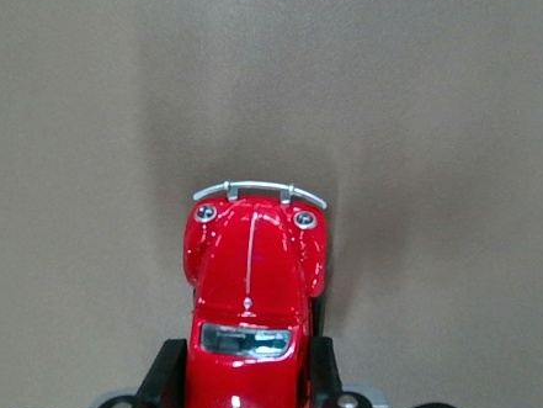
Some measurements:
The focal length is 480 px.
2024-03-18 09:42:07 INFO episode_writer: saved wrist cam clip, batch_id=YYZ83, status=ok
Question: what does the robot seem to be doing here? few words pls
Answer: Gripping a toy car

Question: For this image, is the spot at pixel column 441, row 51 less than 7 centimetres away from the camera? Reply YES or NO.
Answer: NO

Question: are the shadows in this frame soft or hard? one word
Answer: Soft

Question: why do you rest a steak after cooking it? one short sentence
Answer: Resting helps the meat hold on to its juices when you cut it.

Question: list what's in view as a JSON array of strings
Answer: ["red toy car", "black gripper fingers", "grey-brown surface"]

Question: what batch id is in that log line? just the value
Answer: YYZ83

